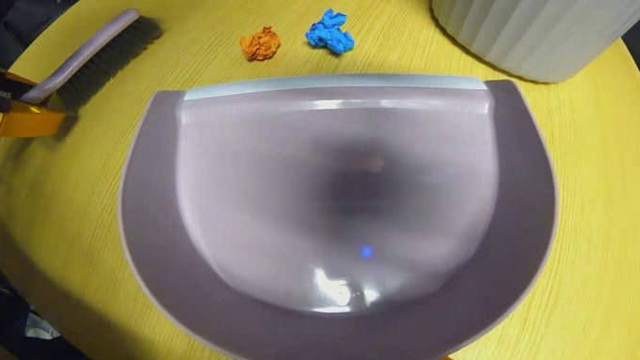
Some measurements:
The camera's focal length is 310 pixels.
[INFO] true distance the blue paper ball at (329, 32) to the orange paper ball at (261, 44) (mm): 61
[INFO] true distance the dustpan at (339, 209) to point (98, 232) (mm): 212
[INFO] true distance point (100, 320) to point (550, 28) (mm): 458
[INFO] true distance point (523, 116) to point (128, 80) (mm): 352
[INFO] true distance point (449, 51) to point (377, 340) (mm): 293
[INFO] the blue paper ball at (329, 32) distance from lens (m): 0.241
